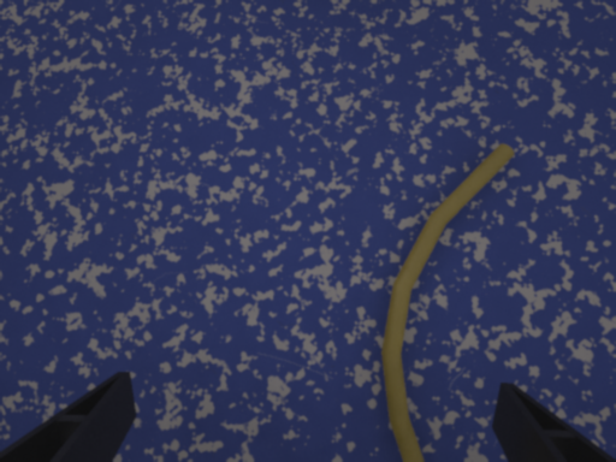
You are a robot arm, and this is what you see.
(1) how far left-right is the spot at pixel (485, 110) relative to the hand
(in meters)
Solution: Right by 0.059 metres
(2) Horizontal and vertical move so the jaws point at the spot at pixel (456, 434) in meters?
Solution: Right by 0.042 metres / down by 0.018 metres
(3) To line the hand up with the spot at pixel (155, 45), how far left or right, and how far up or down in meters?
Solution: Left by 0.062 metres / up by 0.097 metres
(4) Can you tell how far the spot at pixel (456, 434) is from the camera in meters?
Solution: 0.115 metres
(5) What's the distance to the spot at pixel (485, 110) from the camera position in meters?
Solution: 0.136 metres
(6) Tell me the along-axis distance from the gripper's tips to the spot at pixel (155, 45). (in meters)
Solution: 0.079 metres
